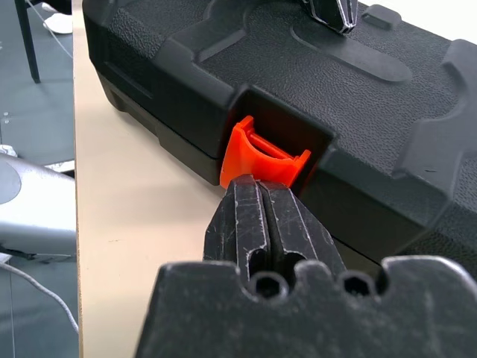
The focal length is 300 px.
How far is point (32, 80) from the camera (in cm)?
119.9
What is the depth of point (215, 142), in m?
0.122
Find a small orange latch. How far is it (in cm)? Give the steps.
Location: (262, 158)
Endpoints: (227, 145), (292, 184)
Apparent span = sqrt((292 - 227)^2 + (184 - 145)^2) = 76 px
Real span ≈ 2.9 cm
Depth = focal length * real span / apparent span = 300 * 2.9 / 76 = 11.4 cm
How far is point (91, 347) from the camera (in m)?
0.109
